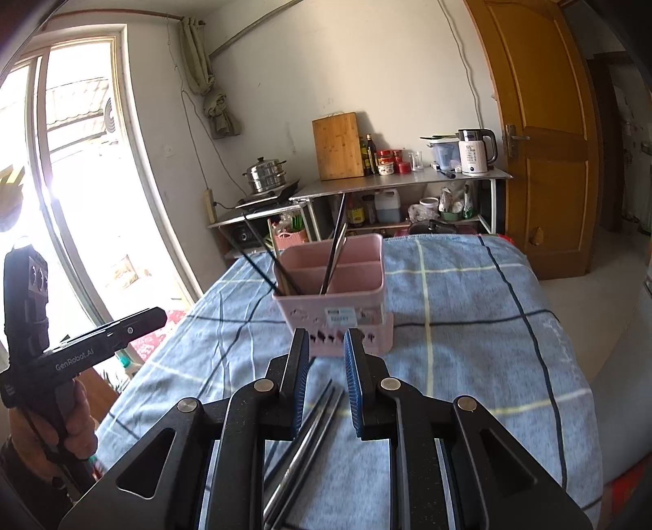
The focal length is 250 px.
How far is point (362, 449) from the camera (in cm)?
22.2
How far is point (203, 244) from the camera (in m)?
1.546
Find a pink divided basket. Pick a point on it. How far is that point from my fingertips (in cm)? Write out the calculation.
Where the fingertips would meet: pixel (326, 343), depth ≈ 12.9 cm
Pink divided basket: pixel (354, 301), depth ≈ 29.9 cm
Ahead = object depth - fingertip depth = 29.9 - 12.9 = 17.0 cm
Right of the fingertips ≈ 3.5 cm
Down from the fingertips ≈ -0.4 cm
Straight-line distance = sqrt(ahead^2 + right^2 + down^2) = sqrt(17.0^2 + 3.5^2 + (-0.4)^2) = 17.4 cm
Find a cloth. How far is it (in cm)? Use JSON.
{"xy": [463, 337], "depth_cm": 31.1}
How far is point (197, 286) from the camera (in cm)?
154.0
